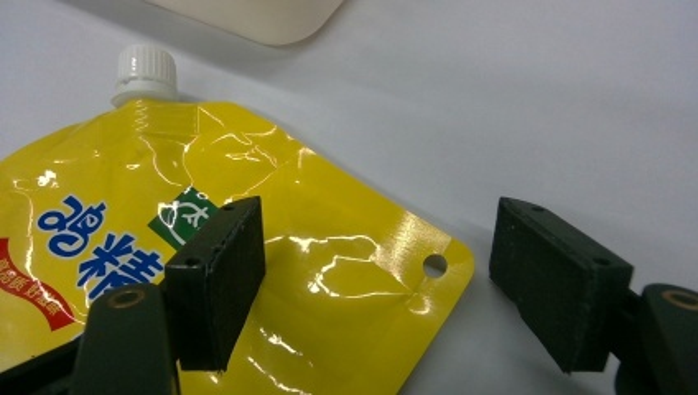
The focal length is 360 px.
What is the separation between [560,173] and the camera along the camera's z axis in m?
0.115

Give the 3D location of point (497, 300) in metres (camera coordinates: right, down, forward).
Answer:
(0.042, 0.029, 0.101)

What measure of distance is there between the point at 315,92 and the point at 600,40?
11.3cm

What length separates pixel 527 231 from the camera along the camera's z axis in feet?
0.249

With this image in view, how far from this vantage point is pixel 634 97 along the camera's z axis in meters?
0.125

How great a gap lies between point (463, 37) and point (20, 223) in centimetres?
17.6

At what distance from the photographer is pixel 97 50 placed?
17.0 cm

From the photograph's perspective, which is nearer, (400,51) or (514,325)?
(514,325)

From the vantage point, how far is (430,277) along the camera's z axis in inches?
3.88

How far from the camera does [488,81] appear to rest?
13.5 cm

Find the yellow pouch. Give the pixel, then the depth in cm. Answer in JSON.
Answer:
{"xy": [308, 257], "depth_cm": 10.6}

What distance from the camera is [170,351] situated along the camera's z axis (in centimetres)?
5.0

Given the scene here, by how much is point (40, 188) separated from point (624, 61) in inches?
8.51

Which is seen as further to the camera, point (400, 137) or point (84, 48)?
point (84, 48)

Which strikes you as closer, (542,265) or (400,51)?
(542,265)

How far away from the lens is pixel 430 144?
12.6cm

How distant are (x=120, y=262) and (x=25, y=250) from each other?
33mm

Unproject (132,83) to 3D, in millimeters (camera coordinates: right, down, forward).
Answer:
(-76, -40, 126)
